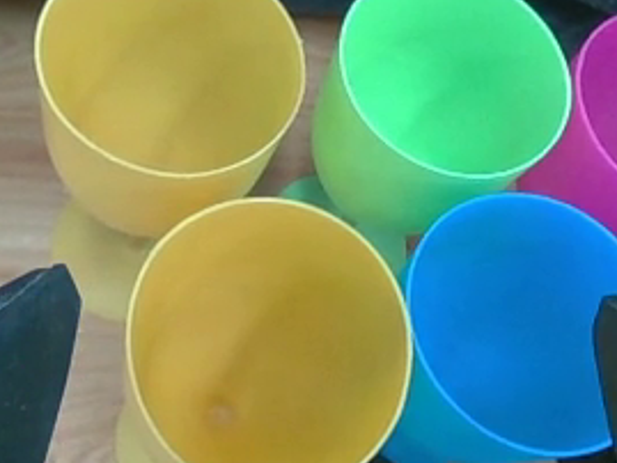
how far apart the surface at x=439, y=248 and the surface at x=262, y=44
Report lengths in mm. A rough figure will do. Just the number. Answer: 92
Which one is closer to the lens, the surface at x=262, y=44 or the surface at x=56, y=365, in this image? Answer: surface at x=56, y=365
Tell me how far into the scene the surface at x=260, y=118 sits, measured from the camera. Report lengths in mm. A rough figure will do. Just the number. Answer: 314
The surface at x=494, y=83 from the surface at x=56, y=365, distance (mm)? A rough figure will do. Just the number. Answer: 238
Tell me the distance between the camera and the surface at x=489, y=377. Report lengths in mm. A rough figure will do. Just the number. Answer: 334
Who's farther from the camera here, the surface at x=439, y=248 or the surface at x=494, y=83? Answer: surface at x=494, y=83
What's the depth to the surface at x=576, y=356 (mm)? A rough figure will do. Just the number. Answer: 308
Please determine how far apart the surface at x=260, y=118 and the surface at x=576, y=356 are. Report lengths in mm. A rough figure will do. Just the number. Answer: 137
